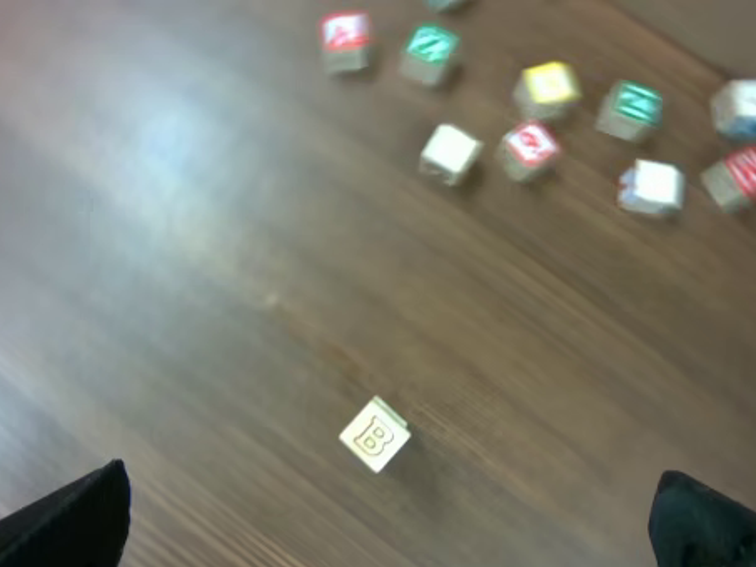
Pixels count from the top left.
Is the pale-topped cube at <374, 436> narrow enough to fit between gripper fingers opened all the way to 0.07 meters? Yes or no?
yes
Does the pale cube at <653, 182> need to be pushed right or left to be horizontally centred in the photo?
left
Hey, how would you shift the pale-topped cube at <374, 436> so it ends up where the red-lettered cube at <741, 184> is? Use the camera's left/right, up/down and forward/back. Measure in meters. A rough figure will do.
right by 0.28, up by 0.18, forward by 0.03
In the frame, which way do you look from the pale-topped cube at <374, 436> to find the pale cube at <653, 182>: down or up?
up
